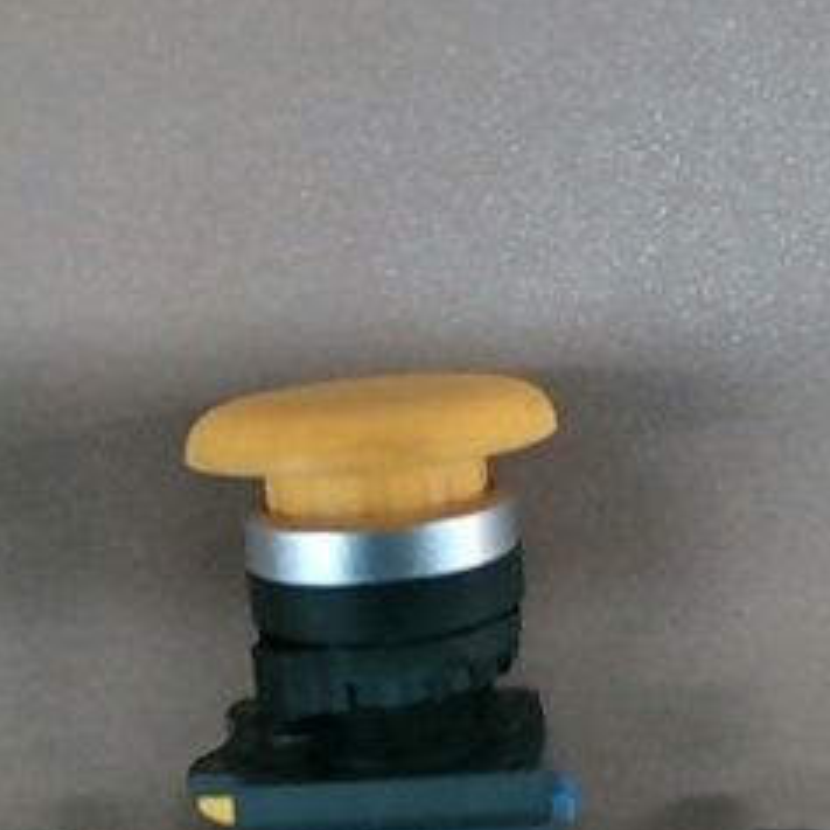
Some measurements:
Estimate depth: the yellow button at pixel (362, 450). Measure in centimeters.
The yellow button at pixel (362, 450) sits about 14.4cm away.
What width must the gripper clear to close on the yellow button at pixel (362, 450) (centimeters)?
Somewhere near 1.6cm.
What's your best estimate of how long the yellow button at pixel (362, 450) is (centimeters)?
Somewhere around 3.5cm.
